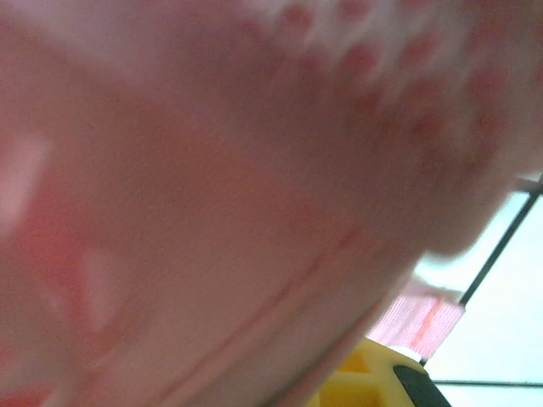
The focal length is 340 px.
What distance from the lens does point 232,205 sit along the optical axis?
0.286ft

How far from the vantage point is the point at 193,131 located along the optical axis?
83mm

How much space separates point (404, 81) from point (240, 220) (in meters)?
0.055

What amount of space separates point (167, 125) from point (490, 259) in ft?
0.380

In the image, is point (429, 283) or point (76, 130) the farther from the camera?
point (429, 283)

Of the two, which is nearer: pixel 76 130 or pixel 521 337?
pixel 76 130

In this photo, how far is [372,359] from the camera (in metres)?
0.064

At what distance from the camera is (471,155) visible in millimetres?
95

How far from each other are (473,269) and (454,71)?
7.1cm

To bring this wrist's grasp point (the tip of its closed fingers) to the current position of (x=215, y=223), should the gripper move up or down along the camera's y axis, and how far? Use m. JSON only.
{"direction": "up", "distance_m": 0.030}

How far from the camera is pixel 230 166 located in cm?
8.5

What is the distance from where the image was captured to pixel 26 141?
0.080 m

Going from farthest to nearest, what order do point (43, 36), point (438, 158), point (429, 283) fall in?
1. point (429, 283)
2. point (438, 158)
3. point (43, 36)

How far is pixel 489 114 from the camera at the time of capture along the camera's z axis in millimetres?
91

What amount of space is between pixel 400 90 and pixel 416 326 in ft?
0.306

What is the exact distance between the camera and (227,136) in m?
0.083

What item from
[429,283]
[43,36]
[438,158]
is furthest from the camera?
[429,283]

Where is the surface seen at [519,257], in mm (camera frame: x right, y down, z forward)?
(89, 18, 119)

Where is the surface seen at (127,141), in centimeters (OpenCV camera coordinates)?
(-3.5, -1.6, 8.2)

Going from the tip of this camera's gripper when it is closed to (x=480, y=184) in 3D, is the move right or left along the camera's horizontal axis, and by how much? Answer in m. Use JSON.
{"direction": "right", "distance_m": 0.061}

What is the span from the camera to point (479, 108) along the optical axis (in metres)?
0.090

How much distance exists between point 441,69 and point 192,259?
8.2 centimetres

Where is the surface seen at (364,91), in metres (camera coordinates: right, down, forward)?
(0.024, -0.029, 0.085)

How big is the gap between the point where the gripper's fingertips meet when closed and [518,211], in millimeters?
86

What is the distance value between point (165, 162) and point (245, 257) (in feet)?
0.105

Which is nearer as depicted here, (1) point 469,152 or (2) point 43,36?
(2) point 43,36

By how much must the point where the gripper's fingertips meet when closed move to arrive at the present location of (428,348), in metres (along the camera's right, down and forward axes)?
(0.065, 0.026, 0.048)
